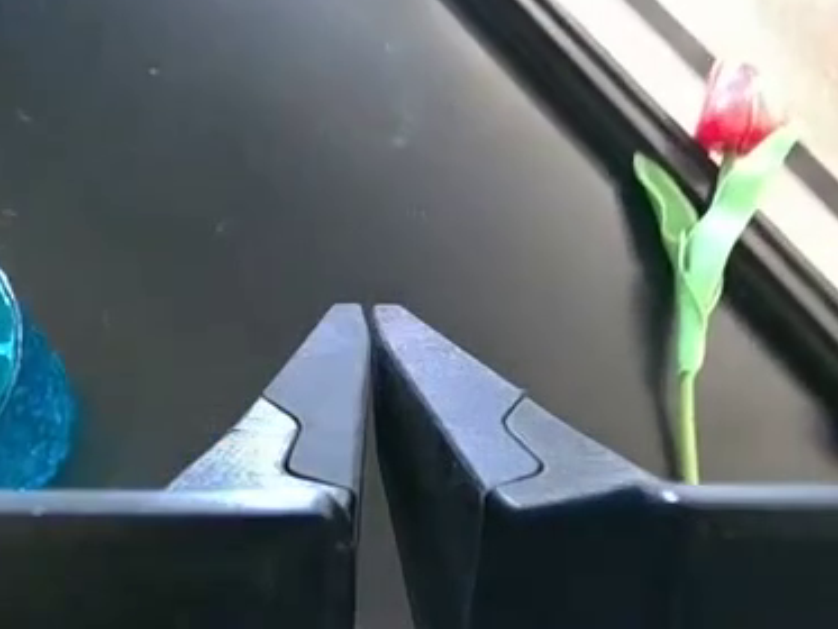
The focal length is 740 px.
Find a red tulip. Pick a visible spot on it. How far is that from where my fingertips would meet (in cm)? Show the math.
Where the fingertips would meet: at (384, 343), depth ≈ 10.9 cm
Red tulip: at (733, 106), depth ≈ 28.4 cm
Forward = object depth − fingertip depth = 28.4 − 10.9 = 17.5 cm
Right of the fingertips ≈ 15.4 cm
Down from the fingertips ≈ -6.2 cm
Distance = √(forward² + right² + down²) = √(17.5² + 15.4² + (-6.2)²) = 24.1 cm
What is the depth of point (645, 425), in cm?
26.1
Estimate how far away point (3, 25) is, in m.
0.302
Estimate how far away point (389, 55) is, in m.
0.324
